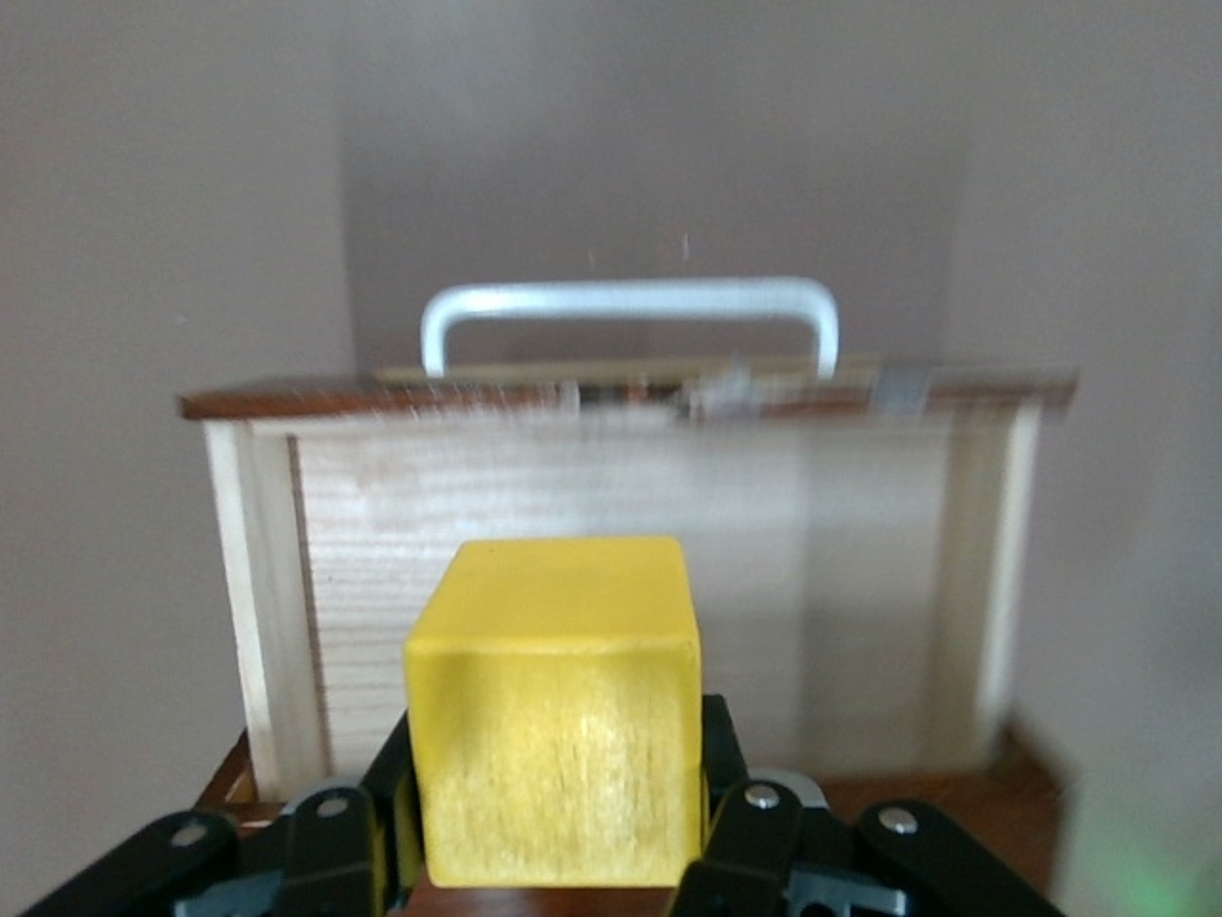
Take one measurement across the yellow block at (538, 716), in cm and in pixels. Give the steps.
Physical size ≈ 5.0 cm
Edges: (409, 724), (701, 707)
Size in the image = √((701 - 409)² + (724 - 707)²) = 292 px
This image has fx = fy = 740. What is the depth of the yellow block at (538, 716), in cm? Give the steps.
Distance from the camera = focal length · physical size / size in the image = 740 · 5.0 / 292 = 12.7 cm
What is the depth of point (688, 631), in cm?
12.5
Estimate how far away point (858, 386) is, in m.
0.265
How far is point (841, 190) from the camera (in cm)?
42.3
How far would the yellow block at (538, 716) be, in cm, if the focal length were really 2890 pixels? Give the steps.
Distance from the camera = focal length · physical size / size in the image = 2890 · 5.0 / 292 = 49.5 cm
